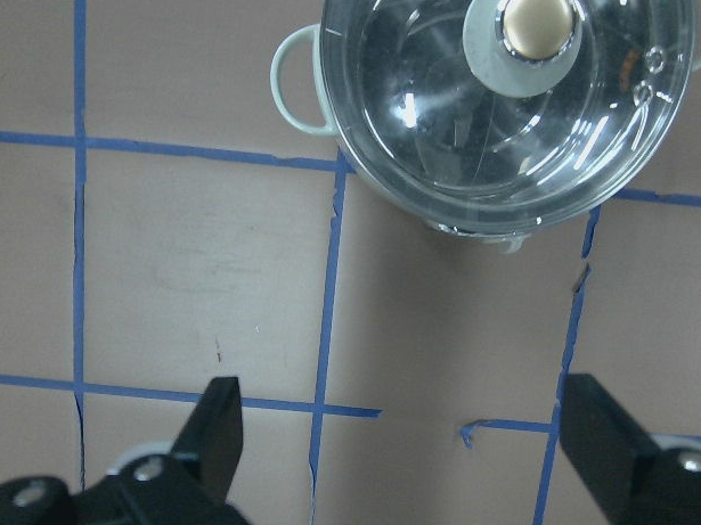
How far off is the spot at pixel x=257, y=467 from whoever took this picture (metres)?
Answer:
0.545 metres or so.
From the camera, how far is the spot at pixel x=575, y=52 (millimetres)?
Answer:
That's 305 millimetres.
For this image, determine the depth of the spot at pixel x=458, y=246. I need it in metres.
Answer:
It's about 0.500 metres away.
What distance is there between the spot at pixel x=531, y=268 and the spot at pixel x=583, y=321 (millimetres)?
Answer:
I'd say 75 millimetres.
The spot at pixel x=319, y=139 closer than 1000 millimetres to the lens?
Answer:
Yes.
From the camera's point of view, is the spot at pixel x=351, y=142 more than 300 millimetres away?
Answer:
Yes.
